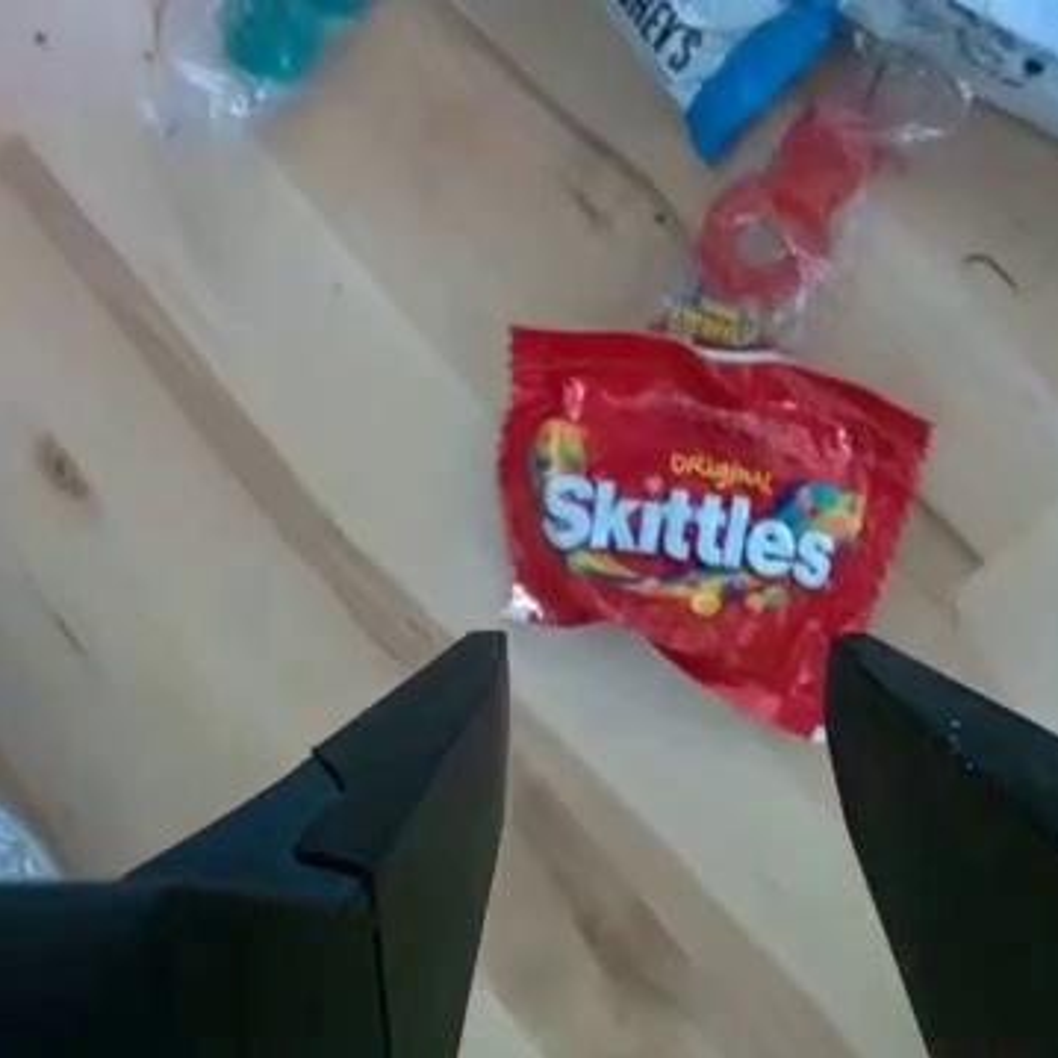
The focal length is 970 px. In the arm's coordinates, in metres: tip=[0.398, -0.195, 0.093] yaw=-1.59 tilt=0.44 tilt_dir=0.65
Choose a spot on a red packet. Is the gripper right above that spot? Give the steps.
Red packet: at (708, 473)
Spot straight below the gripper: (772, 613)
Offset right in the image ≈ -0.012 m
Offset up in the image ≈ 0.027 m
Image right, in the arm's axes = (cos(yaw), sin(yaw)) = (cos(-1.59), sin(-1.59)) = (-0.019, -1.000)
Image up, in the arm's axes = (-sin(yaw), cos(yaw)) = (1.000, -0.019)
Move = offset right × image right + offset up × image up = -0.012 × (-0.019, -1.000) + 0.027 × (1.000, -0.019) = (0.027, 0.011) m
Target = tip + move = (0.398, -0.195) + (0.027, 0.011) = (0.425, -0.184) m
Length of the move = √(0.027² + 0.011²) = 0.029 m
Lined up (within 0.02 m)? 0.029 ≥ 0.02, so no
